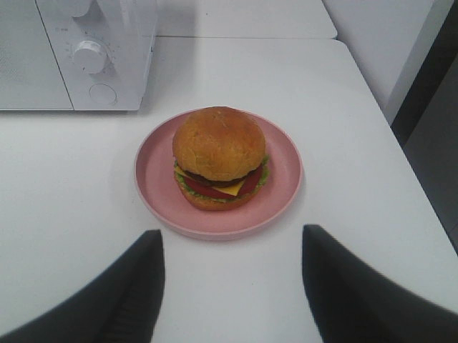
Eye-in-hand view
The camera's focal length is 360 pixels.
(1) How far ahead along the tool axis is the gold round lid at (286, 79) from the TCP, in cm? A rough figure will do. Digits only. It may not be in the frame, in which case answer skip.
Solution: skip
(2) Does the end effector need a leftward or rightward shift to align with the pink plate at (283, 191)? It may not be in the frame, in which case answer skip.
Solution: right
